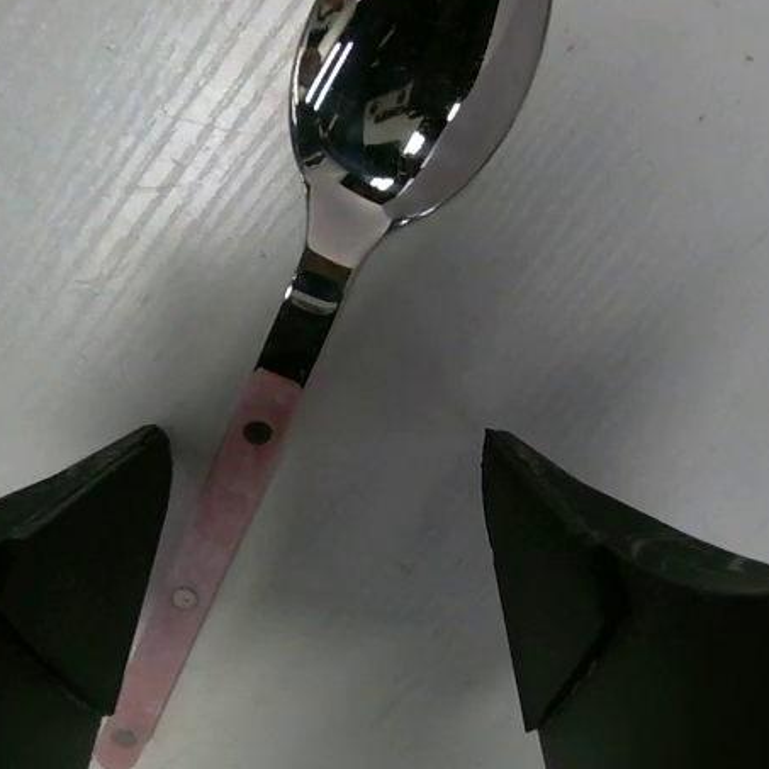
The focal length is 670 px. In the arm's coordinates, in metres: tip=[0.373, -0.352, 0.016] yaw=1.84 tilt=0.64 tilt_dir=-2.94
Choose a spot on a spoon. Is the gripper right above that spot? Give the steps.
Spoon: at (418, 55)
Going straight down, the gripper lands at: (323, 436)
Offset right in the picture ≈ 0.017 m
Offset up in the picture ≈ 0.078 m
Picture right, in the arm's axes = (cos(yaw), sin(yaw)) = (cos(1.84), sin(1.84)) = (-0.266, 0.964)
Picture up, in the arm's axes = (-sin(yaw), cos(yaw)) = (-0.964, -0.266)
Move = offset right × picture right + offset up × picture up = 0.017 × (-0.266, 0.964) + 0.078 × (-0.964, -0.266) = (-0.080, -0.004) m
New position = tip + move = (0.373, -0.352) + (-0.080, -0.004) = (0.293, -0.356) m
Distance to move = √((-0.080)² + (-0.004)²) = 0.080 m
Lined up (within 0.02 m)? 0.080 ≥ 0.02, so no
